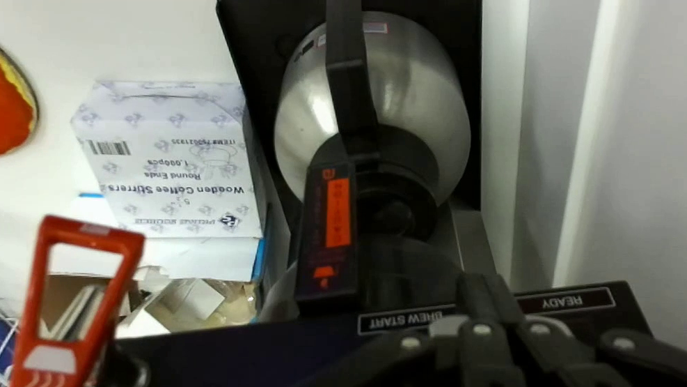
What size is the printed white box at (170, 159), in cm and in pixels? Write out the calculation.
True span ≈ 14.3 cm
Edges: (87, 158), (247, 160)
Apparent span = √((247 − 87)² + (160 − 158)²) = 160 px
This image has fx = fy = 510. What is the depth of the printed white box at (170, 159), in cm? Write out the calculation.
Depth = focal length × true span / apparent span = 510 × 14.3 / 160 = 45.6 cm
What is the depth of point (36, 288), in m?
0.140
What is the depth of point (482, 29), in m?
0.437
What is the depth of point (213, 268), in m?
0.545
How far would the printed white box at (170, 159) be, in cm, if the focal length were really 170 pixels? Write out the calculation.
Depth = focal length × true span / apparent span = 170 × 14.3 / 160 = 15.2 cm
